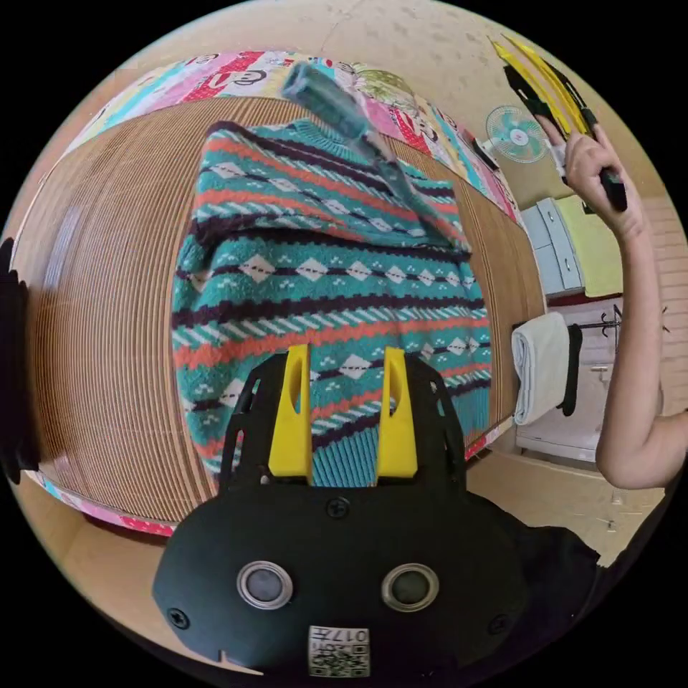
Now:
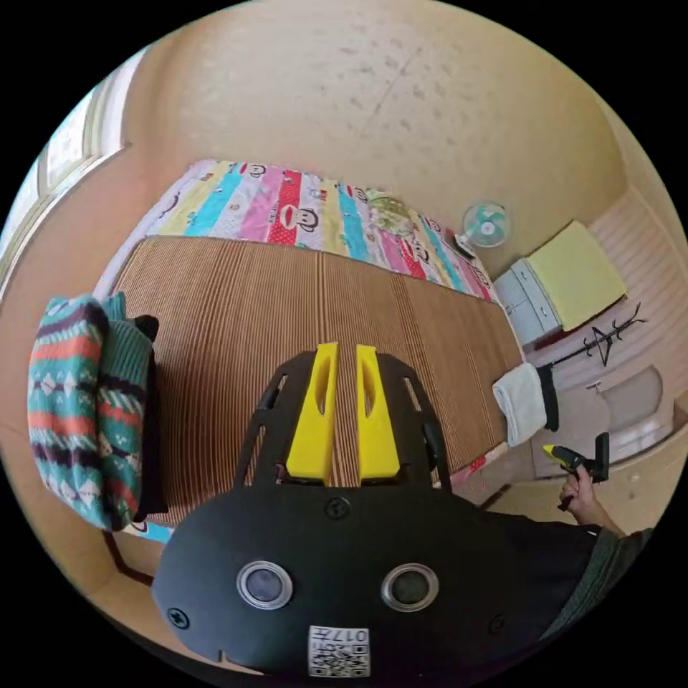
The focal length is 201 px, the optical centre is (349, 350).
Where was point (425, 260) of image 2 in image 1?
[432, 139]
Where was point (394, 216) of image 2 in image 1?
[390, 87]
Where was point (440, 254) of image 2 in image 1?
[454, 145]
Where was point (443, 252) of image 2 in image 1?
[458, 146]
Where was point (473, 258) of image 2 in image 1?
[497, 169]
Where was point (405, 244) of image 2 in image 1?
[403, 115]
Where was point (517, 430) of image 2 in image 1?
[533, 403]
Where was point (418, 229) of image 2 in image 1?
[426, 113]
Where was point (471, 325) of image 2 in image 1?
[492, 235]
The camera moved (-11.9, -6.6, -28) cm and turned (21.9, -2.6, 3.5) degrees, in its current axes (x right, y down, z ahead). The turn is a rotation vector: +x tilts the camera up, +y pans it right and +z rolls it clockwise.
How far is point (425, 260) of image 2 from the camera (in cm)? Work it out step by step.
Same point in image 1: (432, 139)
Lens distortion: too large to triangulate
Estimated depth ≈ 91.7 cm
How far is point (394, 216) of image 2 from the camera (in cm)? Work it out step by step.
Same point in image 1: (390, 87)
Lens distortion: too large to triangulate
Estimated depth ≈ 93.4 cm
